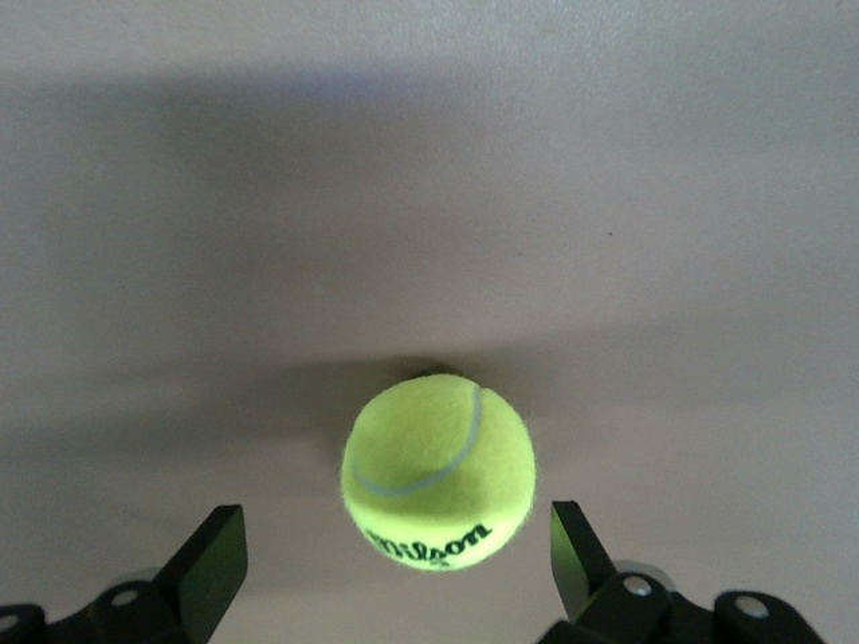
(1) wrist cam: the tennis ball above or below the jaws' center line, how far
[centimetres]
Solution: up by 1.4 centimeters
(2) Give me the side offset to the tennis ball, measured from the fingertips. [centimetres]
Solution: right by 1.3 centimeters
